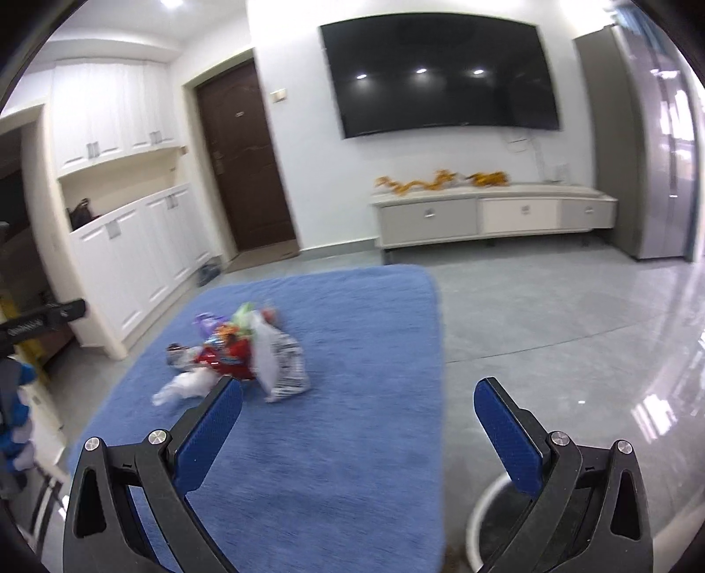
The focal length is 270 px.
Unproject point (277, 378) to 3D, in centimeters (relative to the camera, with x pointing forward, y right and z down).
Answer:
(29.8, -9.4, 9.1)

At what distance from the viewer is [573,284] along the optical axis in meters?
1.11

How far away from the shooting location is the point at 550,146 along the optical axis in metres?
1.34

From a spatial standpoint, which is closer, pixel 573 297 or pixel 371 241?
pixel 573 297

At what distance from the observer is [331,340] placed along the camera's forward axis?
0.38m

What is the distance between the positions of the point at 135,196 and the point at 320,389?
100.23 inches

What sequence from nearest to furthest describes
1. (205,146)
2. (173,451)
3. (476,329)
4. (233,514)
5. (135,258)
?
(173,451)
(233,514)
(476,329)
(135,258)
(205,146)

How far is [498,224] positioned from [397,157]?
0.76 meters

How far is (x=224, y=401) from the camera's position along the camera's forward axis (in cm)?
9.0

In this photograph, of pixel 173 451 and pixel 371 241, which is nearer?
pixel 173 451

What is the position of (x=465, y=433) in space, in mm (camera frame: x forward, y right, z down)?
(644, 296, 368)

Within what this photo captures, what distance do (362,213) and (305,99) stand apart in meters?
0.91

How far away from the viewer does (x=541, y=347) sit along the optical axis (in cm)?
83.1

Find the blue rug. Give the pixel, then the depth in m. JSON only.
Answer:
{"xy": [308, 440], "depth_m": 0.245}

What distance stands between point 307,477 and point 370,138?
1772 mm

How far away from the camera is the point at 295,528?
0.532 feet

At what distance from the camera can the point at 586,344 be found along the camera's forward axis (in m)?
0.76

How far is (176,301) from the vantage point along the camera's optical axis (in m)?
1.94
